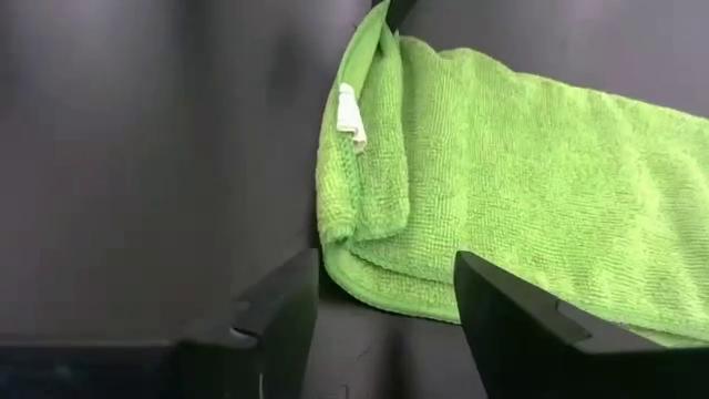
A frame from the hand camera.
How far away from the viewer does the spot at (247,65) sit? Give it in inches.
7.5
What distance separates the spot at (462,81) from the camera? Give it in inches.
7.4
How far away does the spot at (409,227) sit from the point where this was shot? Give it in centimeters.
14.3
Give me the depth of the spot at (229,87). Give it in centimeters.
18.2
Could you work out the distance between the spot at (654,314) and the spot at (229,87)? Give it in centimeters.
21.7
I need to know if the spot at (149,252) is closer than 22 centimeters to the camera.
Yes
